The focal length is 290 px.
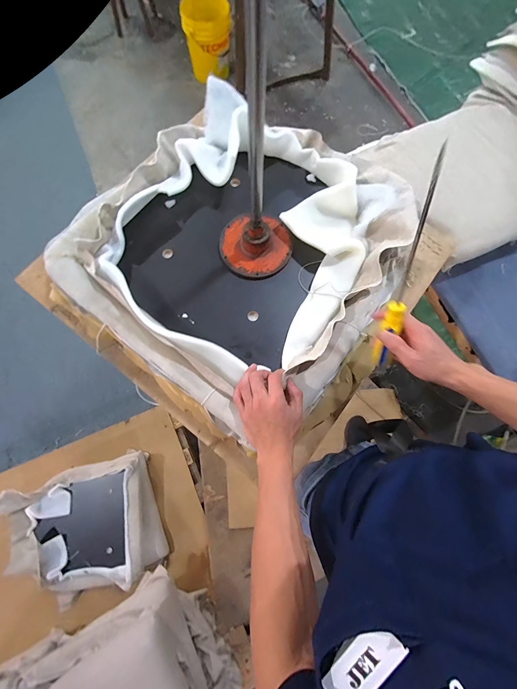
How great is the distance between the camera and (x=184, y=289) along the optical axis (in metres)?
0.58

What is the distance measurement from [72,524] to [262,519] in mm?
1288

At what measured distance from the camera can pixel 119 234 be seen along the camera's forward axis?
1.867 ft

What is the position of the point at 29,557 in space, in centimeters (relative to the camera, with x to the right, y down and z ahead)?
(-90.9, 84.3, 115.9)

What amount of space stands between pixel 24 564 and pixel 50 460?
15.95 inches

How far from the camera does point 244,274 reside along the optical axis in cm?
57.9

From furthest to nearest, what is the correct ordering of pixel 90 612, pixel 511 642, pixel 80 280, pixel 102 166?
pixel 102 166 → pixel 90 612 → pixel 80 280 → pixel 511 642

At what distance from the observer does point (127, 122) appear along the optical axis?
203.9cm

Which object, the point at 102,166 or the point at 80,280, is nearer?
the point at 80,280

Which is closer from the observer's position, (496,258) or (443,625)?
(443,625)

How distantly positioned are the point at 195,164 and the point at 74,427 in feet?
5.04

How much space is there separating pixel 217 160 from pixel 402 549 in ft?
2.34

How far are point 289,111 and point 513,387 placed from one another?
8.783ft

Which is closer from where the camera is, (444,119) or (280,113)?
(444,119)

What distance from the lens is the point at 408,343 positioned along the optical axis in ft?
1.45

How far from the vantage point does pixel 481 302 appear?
965 millimetres

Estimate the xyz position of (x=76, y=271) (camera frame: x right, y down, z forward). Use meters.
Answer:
(-0.351, -0.142, 0.566)

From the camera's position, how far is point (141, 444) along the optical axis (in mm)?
1412

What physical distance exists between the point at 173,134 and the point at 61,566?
1.58m

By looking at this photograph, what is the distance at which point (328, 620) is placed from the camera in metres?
0.20

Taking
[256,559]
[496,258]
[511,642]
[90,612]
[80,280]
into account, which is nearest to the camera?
[511,642]

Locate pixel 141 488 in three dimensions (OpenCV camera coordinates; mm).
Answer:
(-535, 659, 1337)

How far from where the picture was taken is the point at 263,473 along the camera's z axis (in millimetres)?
425
